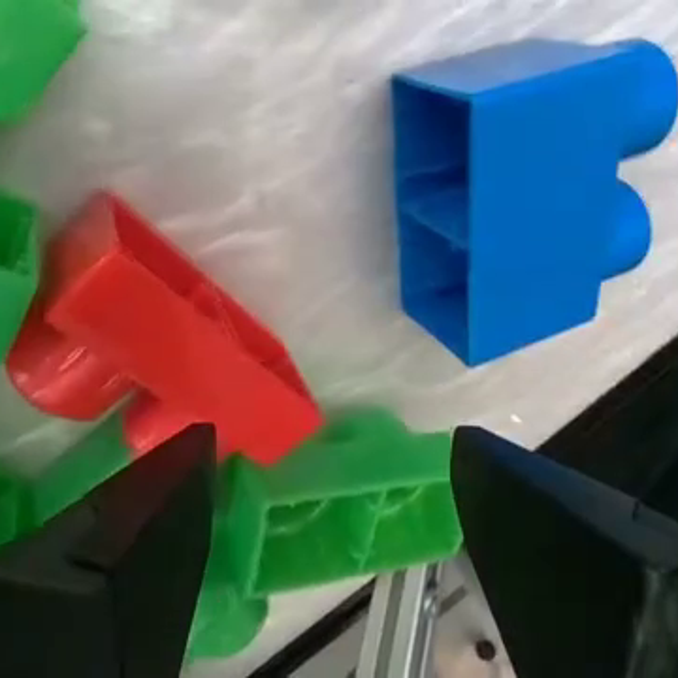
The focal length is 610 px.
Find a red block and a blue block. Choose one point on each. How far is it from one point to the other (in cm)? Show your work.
Red block: pixel (157, 349), depth ≈ 12.0 cm
Blue block: pixel (528, 189), depth ≈ 12.5 cm
Difference across the image ≈ 8.2 cm
Depth difference = 12.5 - 12.0 = 0.5 cm
Total distance = √(difference across the image² + depth difference²) = √(8.2² + 0.5²) = 8.2 cm
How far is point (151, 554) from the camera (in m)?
0.069
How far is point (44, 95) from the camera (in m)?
0.117
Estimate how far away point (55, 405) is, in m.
0.126
